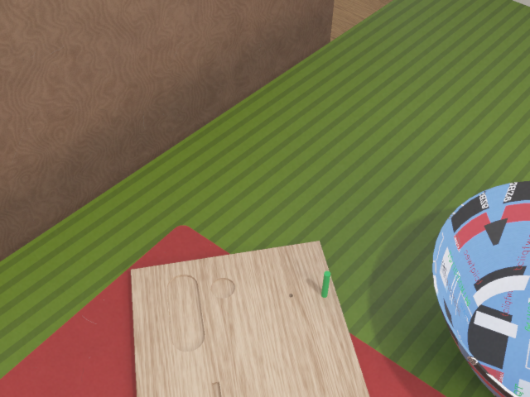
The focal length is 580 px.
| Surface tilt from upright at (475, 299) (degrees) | 30 |
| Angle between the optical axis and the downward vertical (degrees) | 42 |
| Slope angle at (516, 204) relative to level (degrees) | 65 |
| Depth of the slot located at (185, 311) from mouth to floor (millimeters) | 4 |
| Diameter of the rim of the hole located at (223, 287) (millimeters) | 26 |
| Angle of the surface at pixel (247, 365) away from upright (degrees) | 90 |
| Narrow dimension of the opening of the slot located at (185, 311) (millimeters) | 33 |
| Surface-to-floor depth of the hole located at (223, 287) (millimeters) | 4 |
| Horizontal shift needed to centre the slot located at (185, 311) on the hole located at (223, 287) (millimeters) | 47 |
